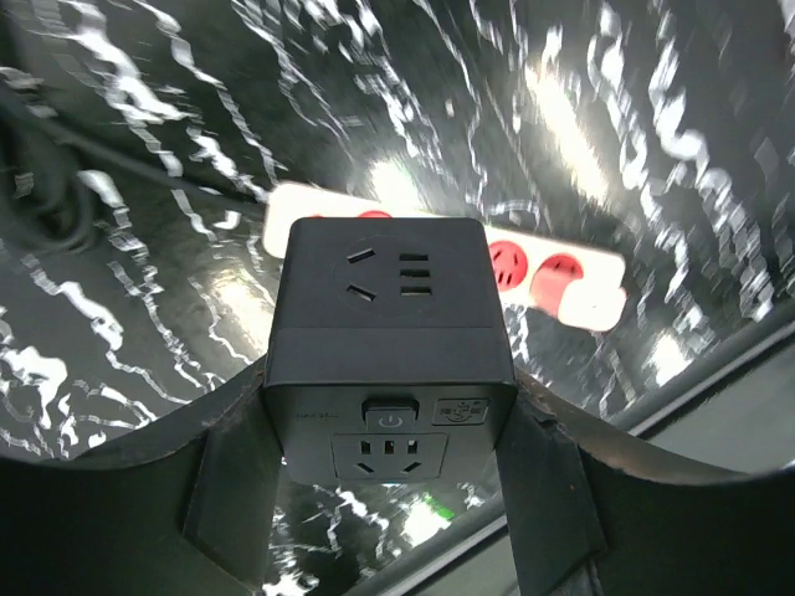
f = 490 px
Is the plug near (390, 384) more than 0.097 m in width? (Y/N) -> N
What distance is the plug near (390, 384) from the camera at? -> 4.2 in
